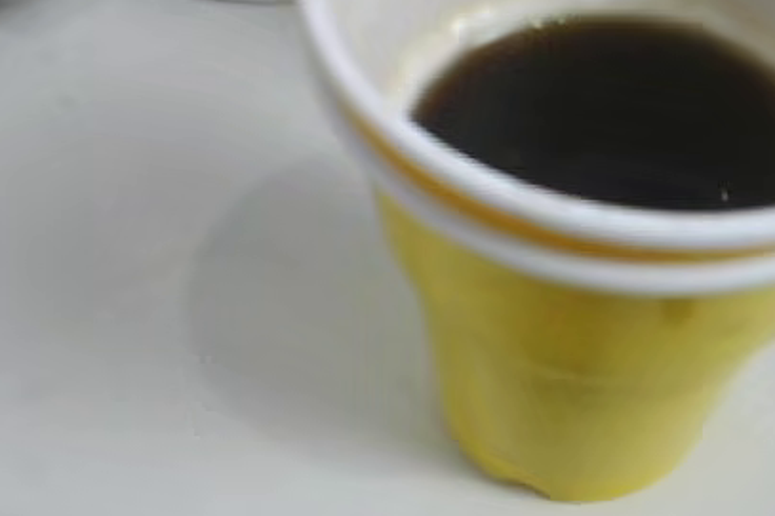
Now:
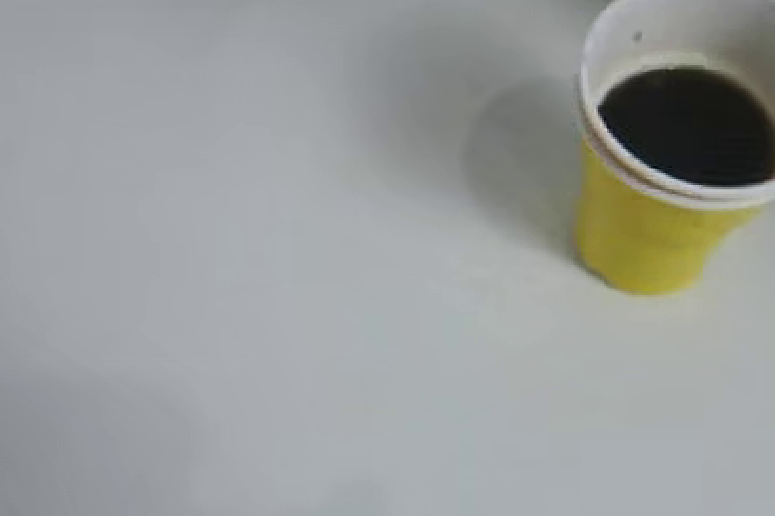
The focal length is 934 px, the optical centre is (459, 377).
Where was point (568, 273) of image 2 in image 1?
[464, 503]
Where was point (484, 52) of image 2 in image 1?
[187, 147]
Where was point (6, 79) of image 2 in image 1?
out of view
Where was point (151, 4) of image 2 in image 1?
out of view
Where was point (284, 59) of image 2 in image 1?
out of view
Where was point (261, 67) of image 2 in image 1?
out of view
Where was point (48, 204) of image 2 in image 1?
out of view
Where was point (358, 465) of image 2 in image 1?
out of view
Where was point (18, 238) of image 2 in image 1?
out of view
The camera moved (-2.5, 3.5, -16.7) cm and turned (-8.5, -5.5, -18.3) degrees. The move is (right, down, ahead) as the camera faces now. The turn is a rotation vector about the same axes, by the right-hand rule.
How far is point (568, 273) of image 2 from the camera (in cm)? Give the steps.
Same point in image 1: (464, 503)
Lens distortion: small
Without the rotation = (464, 503) rotated by (8.5, 5.5, 18.3) degrees = (534, 376)
Parallax in y = 376 - 273 = 103 px
Pixels from centre = 376 - 377 = -1 px
Depth = (focal length * move down - pixels from centre * move ahead) / parallax = (934 * 3.5 - (-1) * (-16.7)) / 103 = (3269 - 16.7) / 103 = 3252.3 / 103 = 31.6 cm
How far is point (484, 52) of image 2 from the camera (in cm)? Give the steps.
Same point in image 1: (187, 147)
Lens distortion: small
Without the rotation = (187, 147) rotated by (8.5, 5.5, 18.3) degrees = (379, -62)
Parallax in y = -62 - 52 = -114 px
Pixels from centre = -62 - 377 = -439 px
Depth = (focal length * move down - pixels from centre * move ahead) / parallax = (934 * 3.5 - (-439) * (-16.7)) / (-114) = (3269 - 7331.3) / (-114) = -4062.3 / (-114) = 35.6 cm
